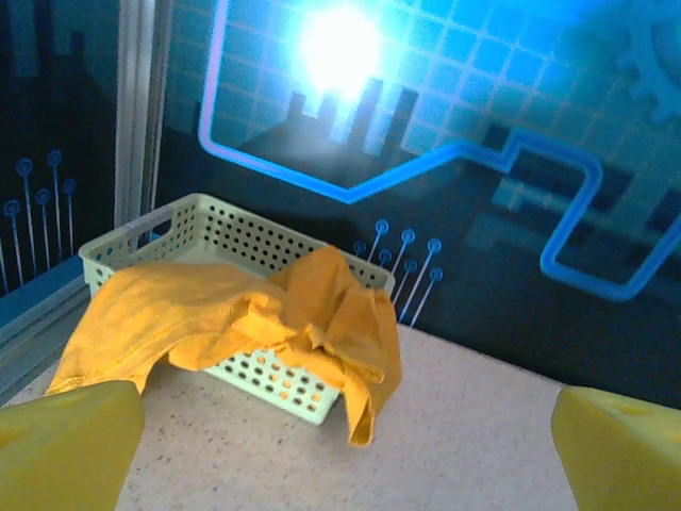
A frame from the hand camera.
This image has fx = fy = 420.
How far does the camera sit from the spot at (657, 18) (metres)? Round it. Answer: Roughly 0.40 m from the viewpoint.
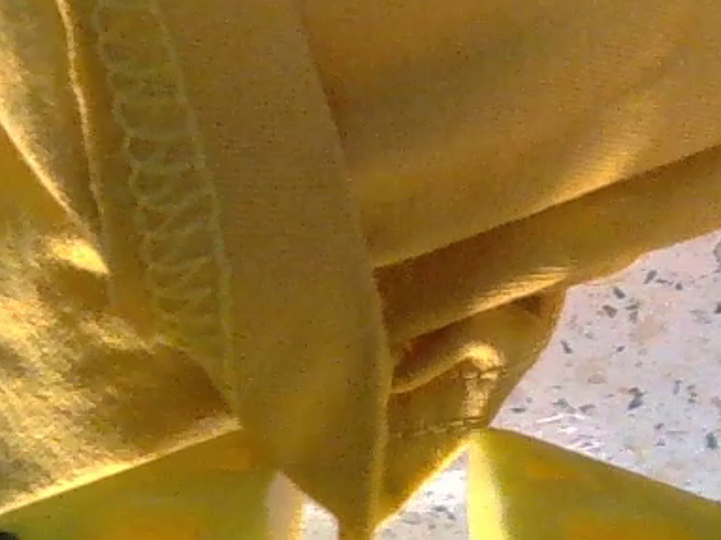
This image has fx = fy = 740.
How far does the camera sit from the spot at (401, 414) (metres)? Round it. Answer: Roughly 0.09 m from the viewpoint.
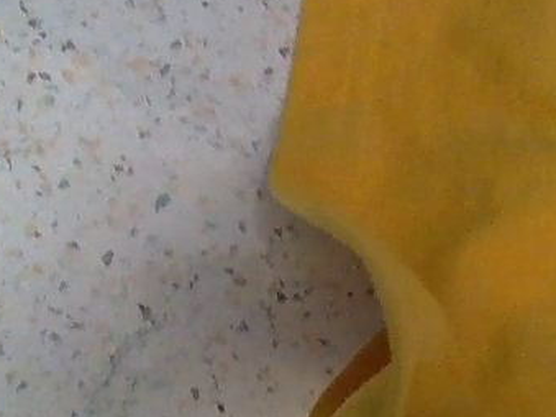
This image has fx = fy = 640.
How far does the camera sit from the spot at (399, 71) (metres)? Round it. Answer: Roughly 0.17 m from the viewpoint.
